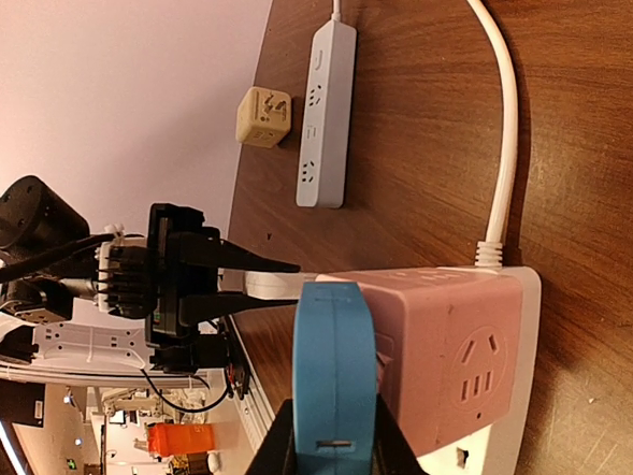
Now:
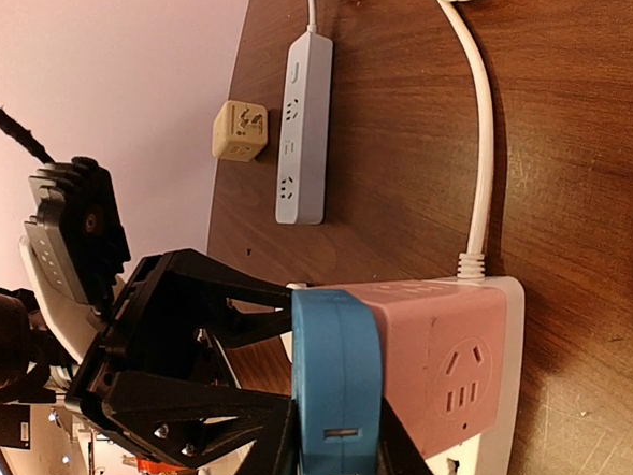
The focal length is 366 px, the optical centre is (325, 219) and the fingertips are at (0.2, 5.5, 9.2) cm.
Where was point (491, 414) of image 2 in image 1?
[505, 403]
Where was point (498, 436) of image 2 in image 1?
[509, 426]
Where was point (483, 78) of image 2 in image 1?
[507, 65]
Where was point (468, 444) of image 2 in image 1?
[478, 434]
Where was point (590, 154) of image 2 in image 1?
[603, 139]
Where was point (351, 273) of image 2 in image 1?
[369, 256]
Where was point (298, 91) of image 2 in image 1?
[321, 78]
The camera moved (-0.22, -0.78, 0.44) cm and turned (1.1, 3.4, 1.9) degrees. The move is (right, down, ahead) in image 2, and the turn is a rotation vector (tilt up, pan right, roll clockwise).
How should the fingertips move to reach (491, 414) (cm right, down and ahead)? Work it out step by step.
Same point in image 1: (505, 403)
Lens distortion: too large to triangulate
Depth: about 12.4 cm
Right of the camera: about 6.8 cm
Down from the camera: about 8.0 cm
From the fingertips = (right, down, depth) - fingertips = (6.8, 8.0, 12.4) - (0.2, 5.5, 9.2) = (6.6, 2.5, 3.2) cm
Between the fingers? no
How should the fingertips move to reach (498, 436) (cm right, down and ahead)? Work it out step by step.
Same point in image 1: (509, 426)
Lens distortion: too large to triangulate
Depth: about 13.2 cm
Right of the camera: about 7.8 cm
Down from the camera: about 9.8 cm
From the fingertips = (right, down, depth) - fingertips = (7.8, 9.8, 13.2) - (0.2, 5.5, 9.2) = (7.6, 4.3, 4.0) cm
Between the fingers? no
